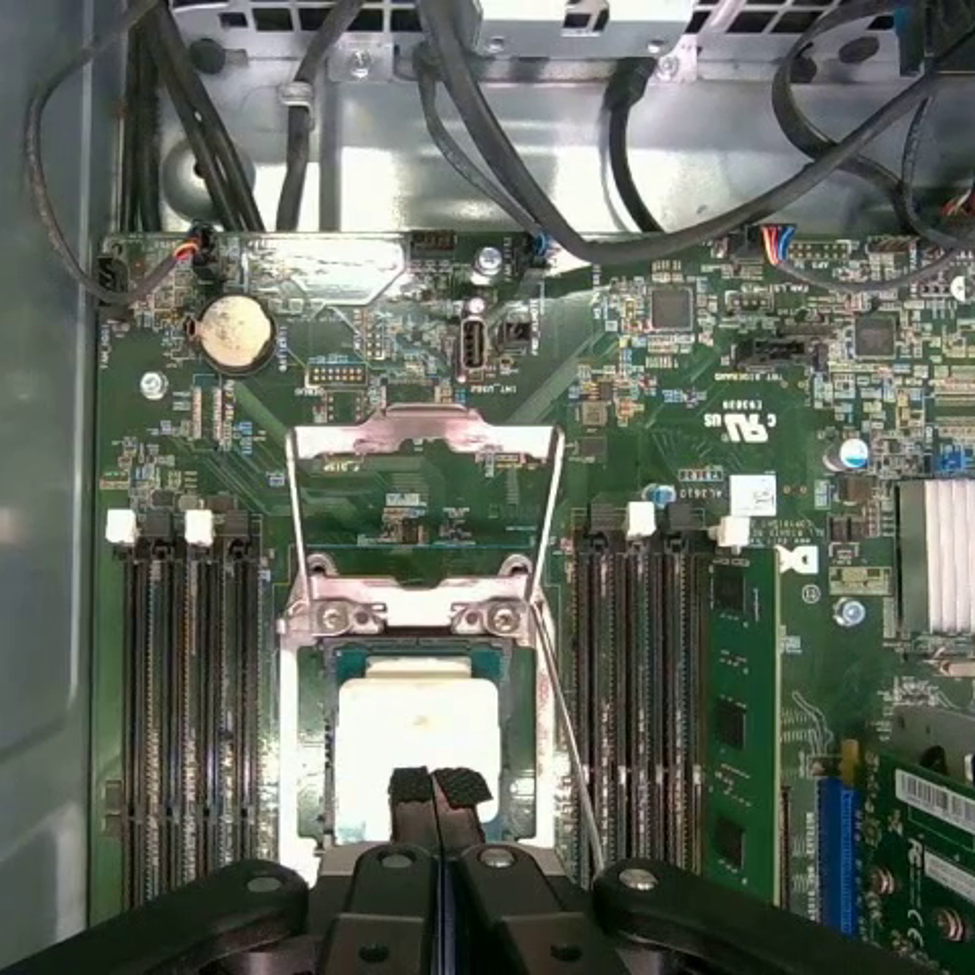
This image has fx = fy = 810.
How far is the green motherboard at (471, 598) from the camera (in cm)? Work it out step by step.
Physical span ≈ 22.6 cm
Endpoints: (97, 593), (905, 604)
Apparent span = sqrt((905 - 97)^2 + (604 - 593)^2) = 808 px
Depth = focal length * physical span / apparent span = 810 * 22.6 / 808 = 22.7 cm
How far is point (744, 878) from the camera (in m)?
0.20
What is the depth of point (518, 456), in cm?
22.6
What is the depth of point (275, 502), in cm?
22.6
